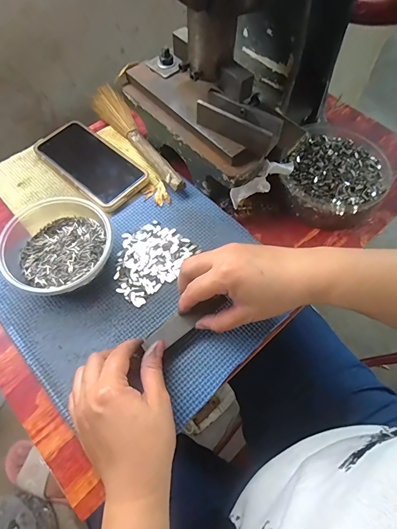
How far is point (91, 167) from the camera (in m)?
0.443
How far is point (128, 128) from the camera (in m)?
0.457
